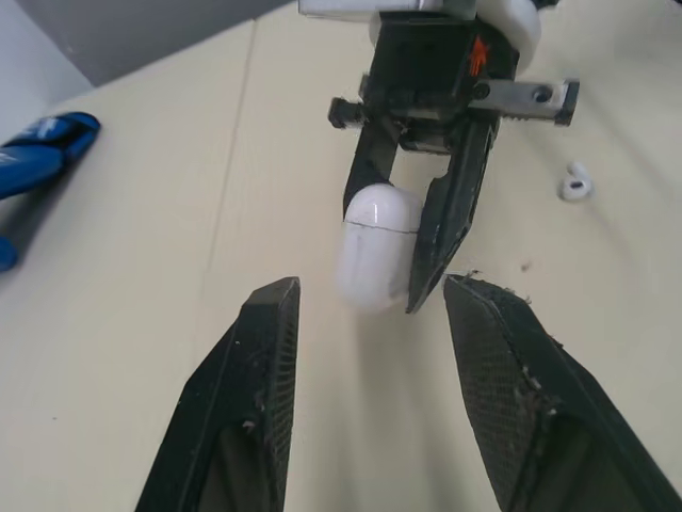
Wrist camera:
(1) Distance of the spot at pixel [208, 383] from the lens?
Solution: 65mm
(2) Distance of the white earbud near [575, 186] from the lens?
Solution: 239mm
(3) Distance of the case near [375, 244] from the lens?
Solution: 138mm
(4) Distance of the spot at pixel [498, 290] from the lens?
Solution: 82mm
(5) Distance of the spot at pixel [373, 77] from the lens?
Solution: 158mm
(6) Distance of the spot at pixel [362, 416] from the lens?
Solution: 207mm
